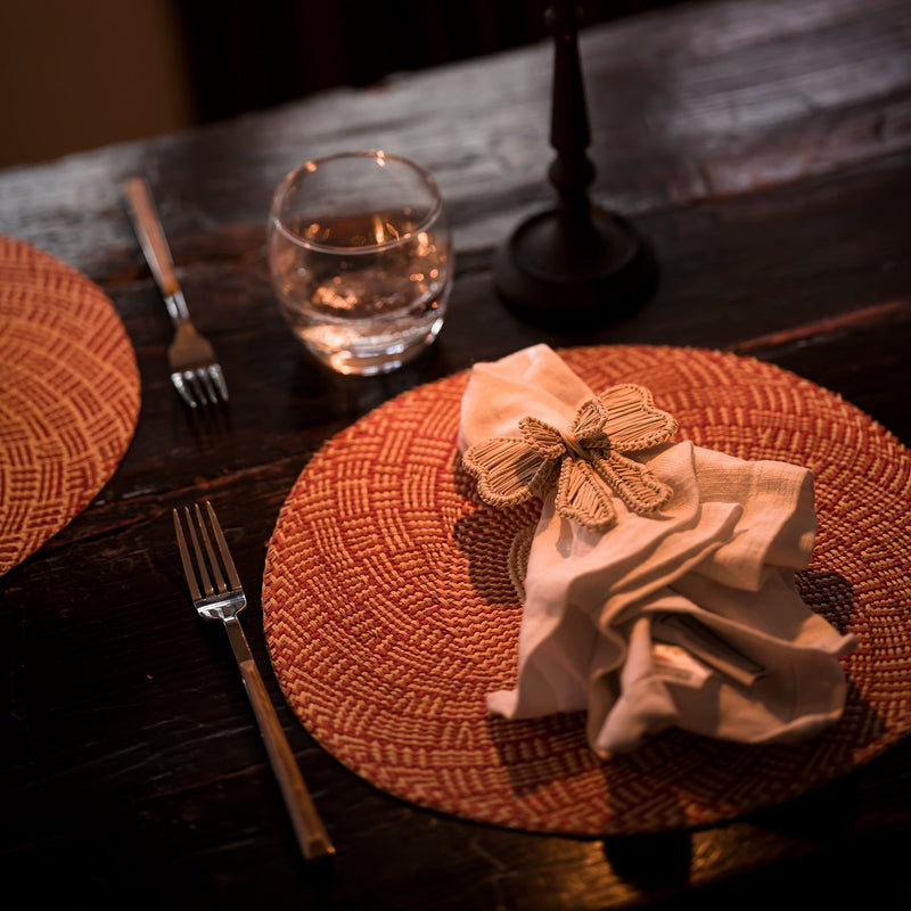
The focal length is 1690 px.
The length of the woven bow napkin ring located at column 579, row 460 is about 3.9 inches.
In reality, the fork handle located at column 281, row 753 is 0.4 inches wide.
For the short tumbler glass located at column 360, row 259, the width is 4.2 inches.
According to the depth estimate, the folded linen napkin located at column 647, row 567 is 30.4 inches from the camera.
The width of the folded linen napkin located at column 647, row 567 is 6.7 inches.
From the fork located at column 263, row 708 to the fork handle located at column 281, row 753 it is 1.1 inches.
